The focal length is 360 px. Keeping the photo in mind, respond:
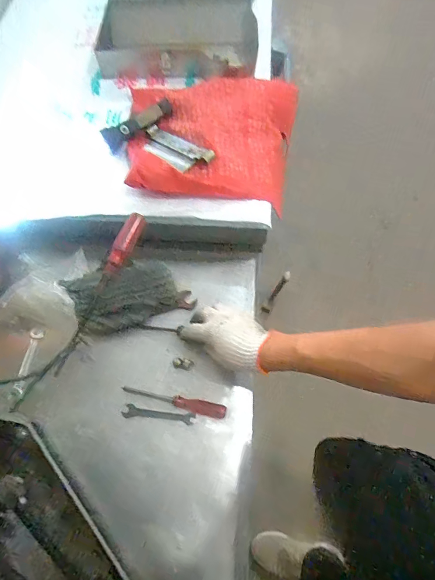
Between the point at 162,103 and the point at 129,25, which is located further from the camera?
the point at 129,25

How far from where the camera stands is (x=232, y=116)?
0.71 m

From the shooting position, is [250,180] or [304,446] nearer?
[250,180]

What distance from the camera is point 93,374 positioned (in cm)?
60.8

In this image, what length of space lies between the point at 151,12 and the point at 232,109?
0.37 meters

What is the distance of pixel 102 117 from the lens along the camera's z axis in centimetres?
78.4

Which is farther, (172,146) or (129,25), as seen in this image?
(129,25)

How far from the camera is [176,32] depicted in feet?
2.89

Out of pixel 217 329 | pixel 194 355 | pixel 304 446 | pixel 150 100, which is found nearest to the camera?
pixel 217 329

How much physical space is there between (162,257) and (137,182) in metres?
0.14

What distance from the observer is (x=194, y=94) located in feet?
2.45

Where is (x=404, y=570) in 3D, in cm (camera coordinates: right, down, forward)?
(22.0, 32.9, 42.4)

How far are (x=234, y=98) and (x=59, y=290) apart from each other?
1.655 ft

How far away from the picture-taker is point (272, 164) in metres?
0.73

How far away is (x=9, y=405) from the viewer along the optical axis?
0.56 meters

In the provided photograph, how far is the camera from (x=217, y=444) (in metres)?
0.56

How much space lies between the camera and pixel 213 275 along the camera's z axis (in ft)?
2.22

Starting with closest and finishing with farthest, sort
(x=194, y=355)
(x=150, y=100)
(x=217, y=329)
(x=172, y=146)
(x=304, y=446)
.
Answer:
(x=217, y=329), (x=194, y=355), (x=172, y=146), (x=150, y=100), (x=304, y=446)

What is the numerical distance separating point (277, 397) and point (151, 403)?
1.295 ft

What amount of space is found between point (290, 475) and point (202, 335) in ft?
1.67

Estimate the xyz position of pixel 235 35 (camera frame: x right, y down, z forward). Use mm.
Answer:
(44, -613, 870)

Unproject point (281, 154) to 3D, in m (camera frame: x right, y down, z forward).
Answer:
(0.134, -0.281, 0.751)

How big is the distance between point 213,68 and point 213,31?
158 millimetres
